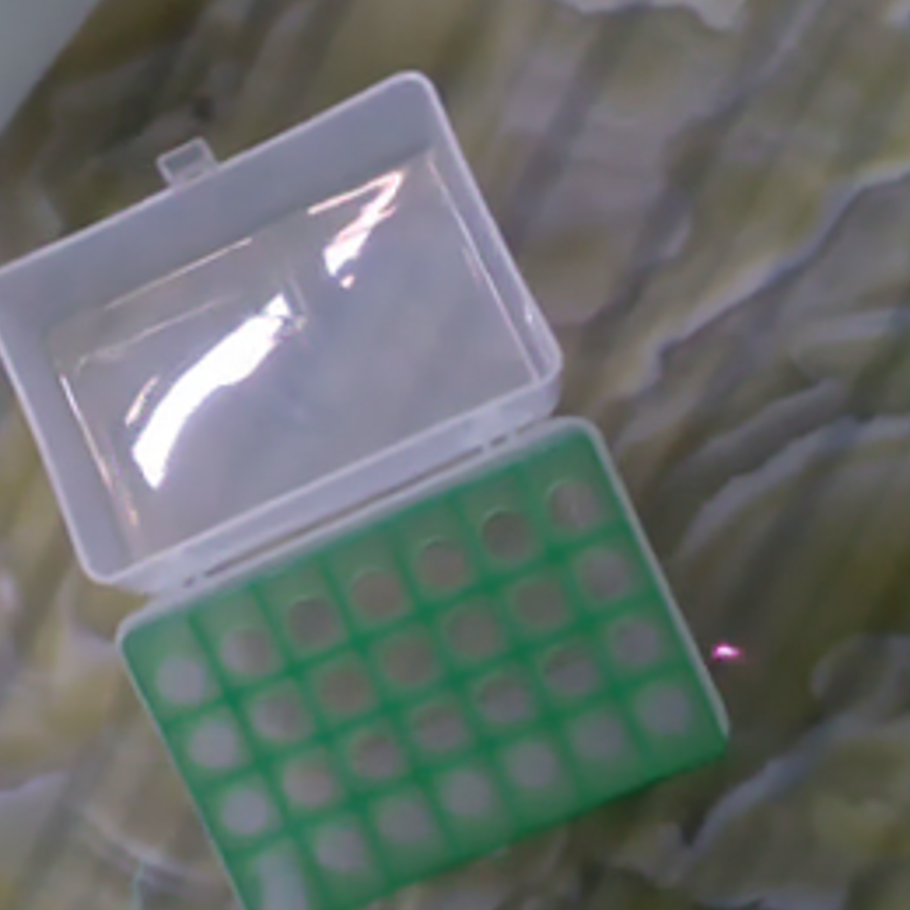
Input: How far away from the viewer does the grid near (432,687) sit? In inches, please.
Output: That's 14.6in.
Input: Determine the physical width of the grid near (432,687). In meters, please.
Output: Around 0.083m, I'd say.
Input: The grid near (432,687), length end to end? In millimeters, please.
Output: It comes to about 121mm.
